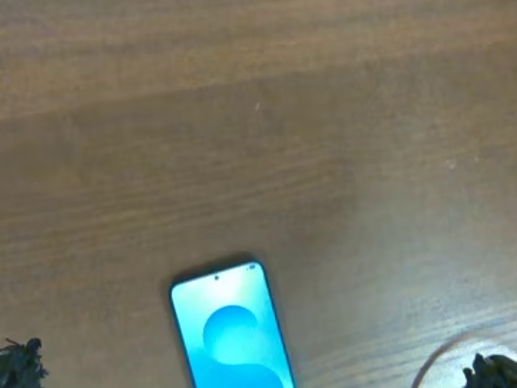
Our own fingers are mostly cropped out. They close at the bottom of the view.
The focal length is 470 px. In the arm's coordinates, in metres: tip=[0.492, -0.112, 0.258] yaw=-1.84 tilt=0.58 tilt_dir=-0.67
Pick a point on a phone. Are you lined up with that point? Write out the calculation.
Phone: at (221, 301)
Where the gripper would land: (174, 278)
Error right in the picture ≈ 0.034 m
Error up in the picture ≈ -0.017 m
Picture right, in the arm's axes = (cos(yaw), sin(yaw)) = (cos(-1.84), sin(-1.84)) = (-0.266, -0.964)
Picture up, in the arm's axes = (-sin(yaw), cos(yaw)) = (0.964, -0.266)
Move = error right × picture right + error up × picture up = 0.034 × (-0.266, -0.964) + (-0.017) × (0.964, -0.266) = (-0.025, -0.028) m
New position = tip + move = (0.492, -0.112) + (-0.025, -0.028) = (0.467, -0.140) m
Length of the move = √((-0.025)² + (-0.028)²) = 0.038 m
Lined up (within 0.02 m)? 0.038 ≥ 0.02, so no
